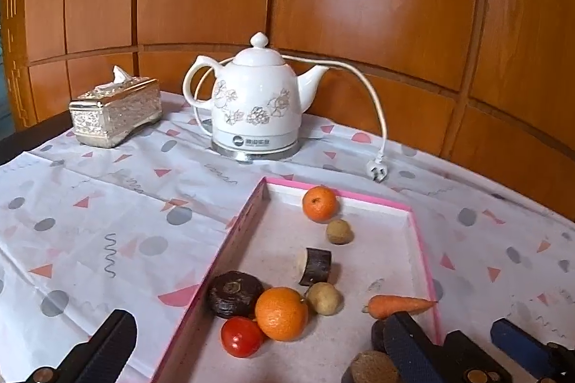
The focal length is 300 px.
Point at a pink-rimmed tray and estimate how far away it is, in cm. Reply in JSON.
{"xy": [238, 226], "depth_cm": 28.9}
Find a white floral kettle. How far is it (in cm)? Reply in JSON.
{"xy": [255, 105], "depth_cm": 40.7}
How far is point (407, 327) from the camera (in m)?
0.091
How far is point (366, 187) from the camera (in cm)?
37.8
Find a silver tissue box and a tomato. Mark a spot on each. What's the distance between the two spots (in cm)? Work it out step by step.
Silver tissue box: pixel (115, 112), depth ~ 47.5 cm
Tomato: pixel (241, 337), depth ~ 19.3 cm
Difference in the image plane ~ 37.9 cm
Depth difference = 47.5 - 19.3 = 28.2 cm
Total distance = sqrt(difference in the image plane**2 + depth difference**2) = sqrt(37.9**2 + 28.2**2) = 47.2 cm
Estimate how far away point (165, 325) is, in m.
0.221
